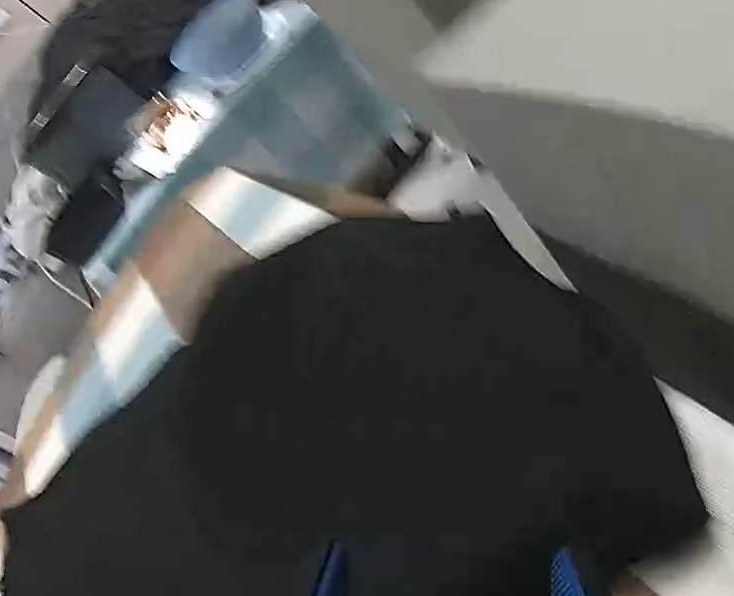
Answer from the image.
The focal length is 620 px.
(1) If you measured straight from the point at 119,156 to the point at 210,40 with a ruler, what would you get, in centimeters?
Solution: 29.2cm
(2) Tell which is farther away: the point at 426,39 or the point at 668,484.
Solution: the point at 426,39
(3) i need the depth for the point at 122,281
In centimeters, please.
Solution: 51.5cm
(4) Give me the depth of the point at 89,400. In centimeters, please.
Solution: 42.9cm
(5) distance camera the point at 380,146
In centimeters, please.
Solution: 120.0cm
